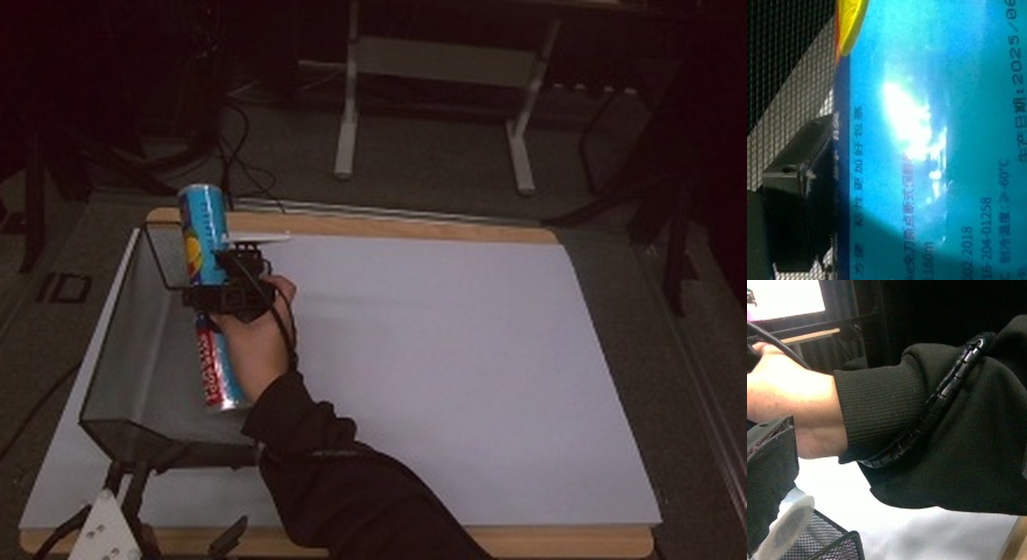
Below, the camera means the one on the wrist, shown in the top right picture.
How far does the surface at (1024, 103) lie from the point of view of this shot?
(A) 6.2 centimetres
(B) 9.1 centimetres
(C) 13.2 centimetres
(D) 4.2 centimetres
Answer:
(A) 6.2 centimetres
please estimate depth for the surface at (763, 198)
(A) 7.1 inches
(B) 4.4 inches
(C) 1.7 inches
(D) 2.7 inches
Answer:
(D) 2.7 inches
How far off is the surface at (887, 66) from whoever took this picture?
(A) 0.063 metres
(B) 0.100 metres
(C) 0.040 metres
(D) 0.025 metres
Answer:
(A) 0.063 metres
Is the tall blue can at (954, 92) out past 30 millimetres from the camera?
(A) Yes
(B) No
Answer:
(A) Yes
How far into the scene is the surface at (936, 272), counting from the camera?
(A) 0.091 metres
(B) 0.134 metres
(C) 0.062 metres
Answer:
(C) 0.062 metres
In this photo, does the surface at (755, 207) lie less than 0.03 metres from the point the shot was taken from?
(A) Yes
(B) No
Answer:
(B) No
